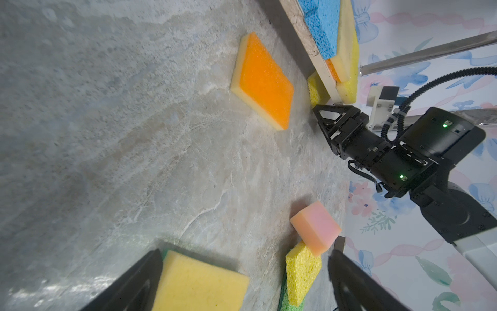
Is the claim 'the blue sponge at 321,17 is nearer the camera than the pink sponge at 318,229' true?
yes
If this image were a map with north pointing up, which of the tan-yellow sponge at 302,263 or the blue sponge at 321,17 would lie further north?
the blue sponge
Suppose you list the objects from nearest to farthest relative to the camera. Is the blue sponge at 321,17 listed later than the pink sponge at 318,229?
no
